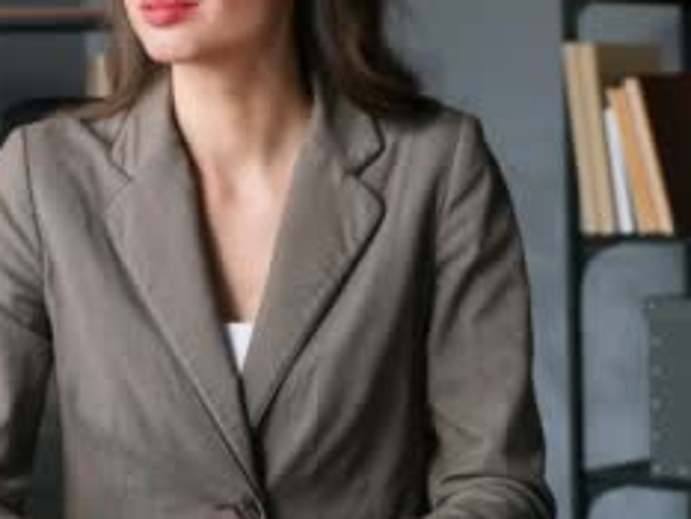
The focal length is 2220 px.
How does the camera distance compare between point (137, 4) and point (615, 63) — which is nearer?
point (137, 4)

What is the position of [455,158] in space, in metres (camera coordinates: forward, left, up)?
(2.01, -0.10, 0.09)

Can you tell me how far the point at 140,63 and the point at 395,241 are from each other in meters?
0.30

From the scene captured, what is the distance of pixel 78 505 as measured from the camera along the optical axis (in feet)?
6.52

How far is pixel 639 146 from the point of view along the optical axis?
3.76 metres

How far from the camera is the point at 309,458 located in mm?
1913

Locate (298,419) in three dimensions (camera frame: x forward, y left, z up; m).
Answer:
(1.91, 0.04, -0.14)

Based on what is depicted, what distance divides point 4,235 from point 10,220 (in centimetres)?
2

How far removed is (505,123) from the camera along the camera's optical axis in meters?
4.31

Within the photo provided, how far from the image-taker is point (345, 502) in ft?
6.37

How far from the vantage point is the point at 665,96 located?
377cm

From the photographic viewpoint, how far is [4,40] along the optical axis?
4.91 m

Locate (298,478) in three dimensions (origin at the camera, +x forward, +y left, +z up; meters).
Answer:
(1.92, 0.04, -0.19)

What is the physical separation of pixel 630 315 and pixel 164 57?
237cm

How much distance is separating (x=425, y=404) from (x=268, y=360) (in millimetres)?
176

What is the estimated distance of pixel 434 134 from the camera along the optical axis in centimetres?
202

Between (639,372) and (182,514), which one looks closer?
(182,514)

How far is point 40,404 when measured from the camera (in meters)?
1.96

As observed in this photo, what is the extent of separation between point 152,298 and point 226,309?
0.25ft

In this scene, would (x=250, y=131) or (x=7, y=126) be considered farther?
(x=7, y=126)

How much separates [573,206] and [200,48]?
2023 millimetres
